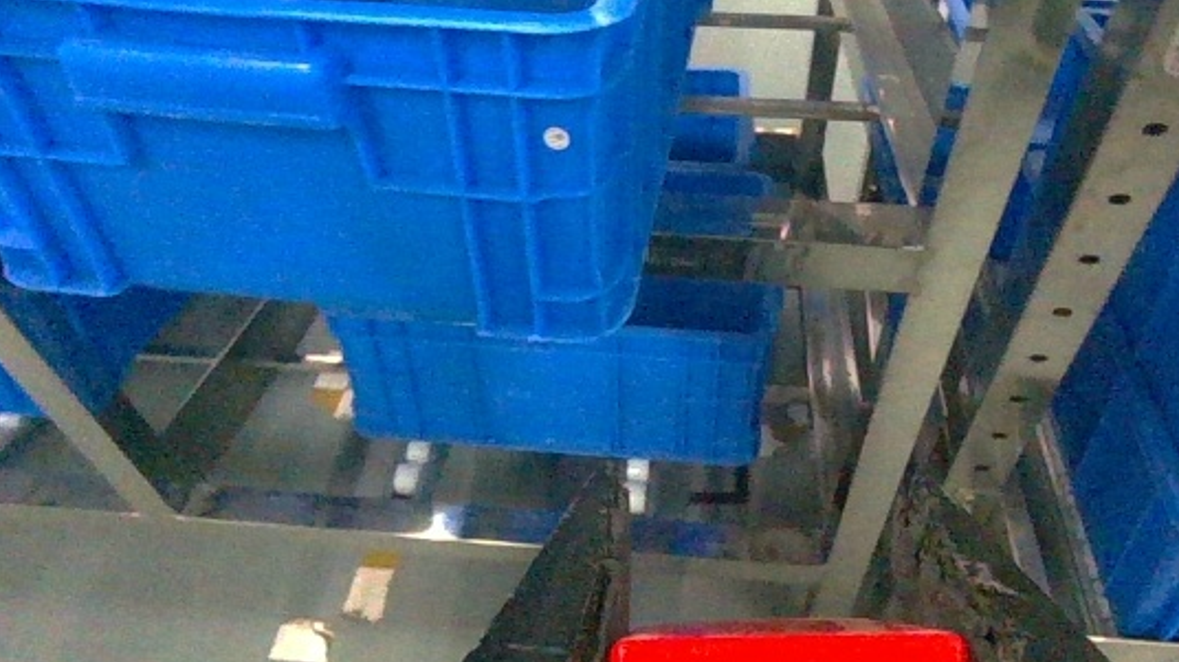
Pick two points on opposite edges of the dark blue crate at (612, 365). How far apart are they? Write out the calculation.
Real size ≈ 39.9 cm
Edges: (344, 347), (765, 376)
Size in pixels = sqrt((765 - 344)^2 + (376 - 347)^2) = 422 px
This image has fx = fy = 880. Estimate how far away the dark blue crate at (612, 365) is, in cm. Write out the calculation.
Distance from the camera = focal length * real size / size in pixels = 880 * 39.9 / 422 = 83.2 cm
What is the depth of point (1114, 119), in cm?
49.1
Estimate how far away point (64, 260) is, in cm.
42.2
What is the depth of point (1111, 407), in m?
0.713
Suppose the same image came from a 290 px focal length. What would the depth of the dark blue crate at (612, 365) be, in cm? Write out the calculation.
Distance from the camera = focal length * real size / size in pixels = 290 * 39.9 / 422 = 27.4 cm
